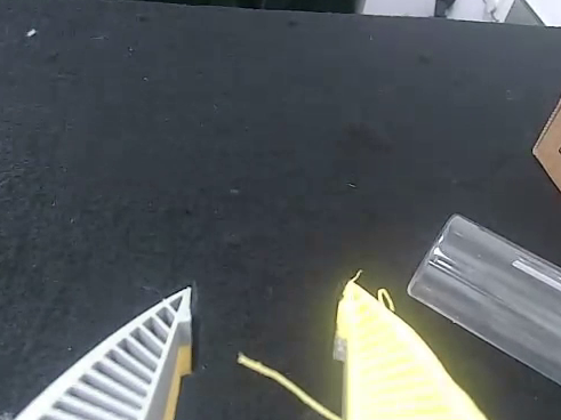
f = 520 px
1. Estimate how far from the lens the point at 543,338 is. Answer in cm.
22.1
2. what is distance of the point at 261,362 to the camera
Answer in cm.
21.8
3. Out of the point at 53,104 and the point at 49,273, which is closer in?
point at 49,273
